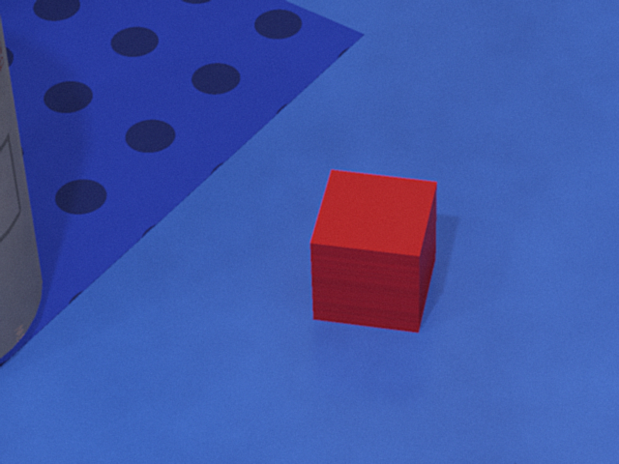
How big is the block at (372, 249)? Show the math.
True size ≈ 4.4 cm
Edge pixels: (363, 325), (382, 175)
Apparent size = sqrt((382 - 363)^2 + (325 - 175)^2) = 151 px
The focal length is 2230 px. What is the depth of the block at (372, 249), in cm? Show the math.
Distance from the camera = focal length * true size / apparent size = 2230 * 4.4 / 151 = 65.0 cm
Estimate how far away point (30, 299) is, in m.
0.641
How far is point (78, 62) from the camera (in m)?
0.740
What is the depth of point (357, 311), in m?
0.646
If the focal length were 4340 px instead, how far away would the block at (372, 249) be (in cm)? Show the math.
Distance from the camera = focal length * true size / apparent size = 4340 * 4.4 / 151 = 126.5 cm
